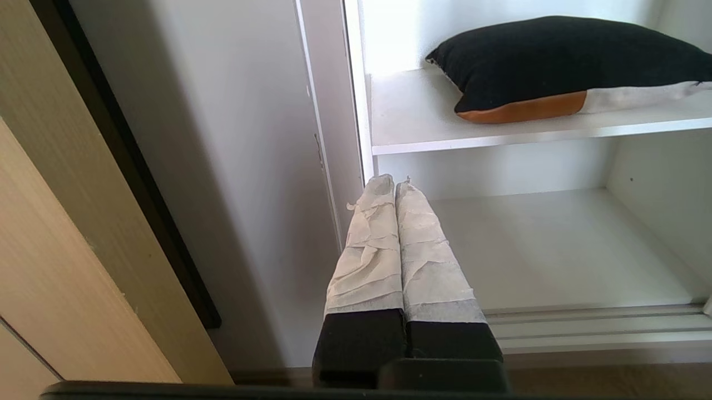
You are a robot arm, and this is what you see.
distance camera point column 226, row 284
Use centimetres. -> ~57.0 cm
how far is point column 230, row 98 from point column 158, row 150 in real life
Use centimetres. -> ~11.9 cm
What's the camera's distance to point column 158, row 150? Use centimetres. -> ~42.4 cm
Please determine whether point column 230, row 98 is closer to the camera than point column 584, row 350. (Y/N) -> Y
